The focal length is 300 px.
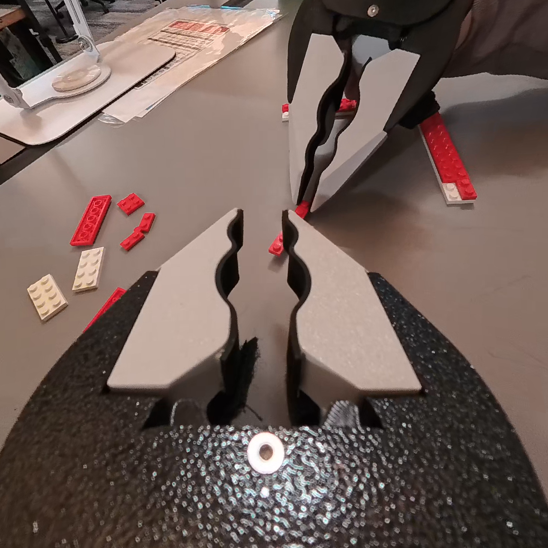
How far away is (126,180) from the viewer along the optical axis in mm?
251

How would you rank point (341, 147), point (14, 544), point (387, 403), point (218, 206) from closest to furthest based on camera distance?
point (14, 544) → point (387, 403) → point (341, 147) → point (218, 206)

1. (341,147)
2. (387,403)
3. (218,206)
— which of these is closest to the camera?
(387,403)

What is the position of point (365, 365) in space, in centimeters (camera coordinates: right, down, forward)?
(2.0, 2.0, 7.1)

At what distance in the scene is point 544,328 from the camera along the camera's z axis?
15.6 centimetres

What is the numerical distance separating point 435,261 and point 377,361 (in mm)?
132

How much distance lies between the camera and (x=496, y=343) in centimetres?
15.6

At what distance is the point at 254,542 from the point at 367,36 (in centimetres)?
23.0

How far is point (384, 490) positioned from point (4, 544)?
0.055m

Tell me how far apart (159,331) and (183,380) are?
0.051ft

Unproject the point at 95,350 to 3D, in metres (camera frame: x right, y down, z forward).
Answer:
(-0.042, 0.017, 0.071)

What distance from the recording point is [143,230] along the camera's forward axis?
0.707 ft

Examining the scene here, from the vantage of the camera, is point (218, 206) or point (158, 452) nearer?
point (158, 452)

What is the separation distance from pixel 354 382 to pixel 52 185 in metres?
0.308

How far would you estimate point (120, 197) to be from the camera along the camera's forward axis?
242 mm

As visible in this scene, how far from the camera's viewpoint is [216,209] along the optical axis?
222 millimetres

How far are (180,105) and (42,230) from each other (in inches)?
7.32

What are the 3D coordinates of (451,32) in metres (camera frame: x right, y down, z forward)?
(0.090, -0.124, 0.146)

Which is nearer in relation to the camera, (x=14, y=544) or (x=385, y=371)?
(x=14, y=544)

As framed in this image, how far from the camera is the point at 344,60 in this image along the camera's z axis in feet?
0.540

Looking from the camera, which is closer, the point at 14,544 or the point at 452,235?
the point at 14,544

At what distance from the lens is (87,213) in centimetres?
23.0

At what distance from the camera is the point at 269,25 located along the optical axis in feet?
1.263
